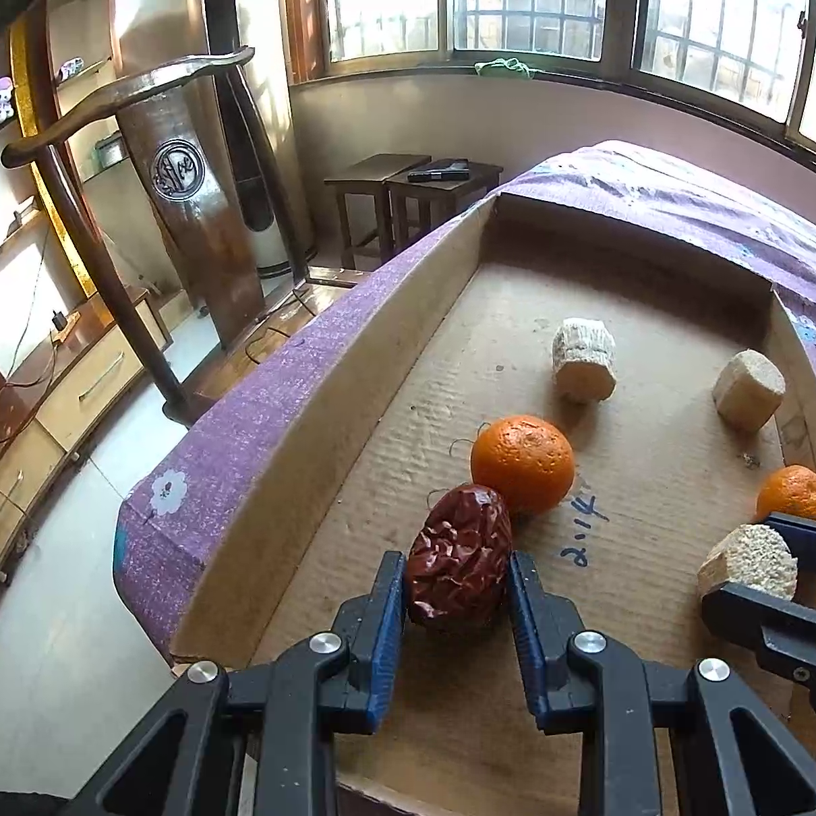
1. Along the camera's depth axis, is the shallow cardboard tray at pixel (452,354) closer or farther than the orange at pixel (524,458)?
farther
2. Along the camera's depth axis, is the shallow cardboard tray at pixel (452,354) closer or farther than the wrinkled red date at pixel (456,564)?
farther
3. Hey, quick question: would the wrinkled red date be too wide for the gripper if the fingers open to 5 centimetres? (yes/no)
no
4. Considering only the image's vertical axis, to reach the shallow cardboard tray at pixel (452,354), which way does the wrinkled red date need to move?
up
